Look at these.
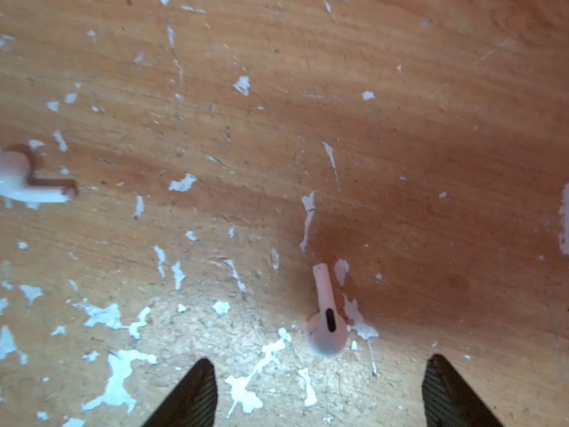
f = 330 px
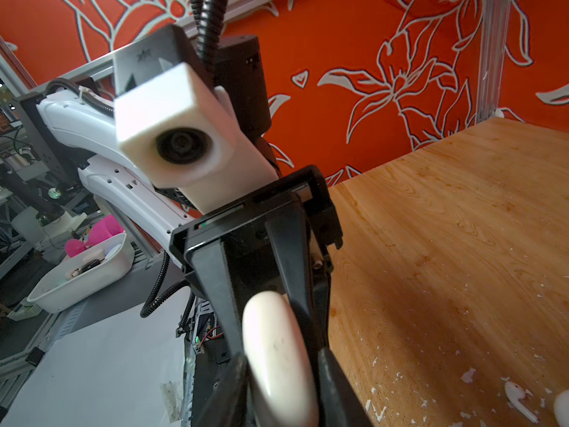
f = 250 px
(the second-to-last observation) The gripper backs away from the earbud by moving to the right.
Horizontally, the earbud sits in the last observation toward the right.
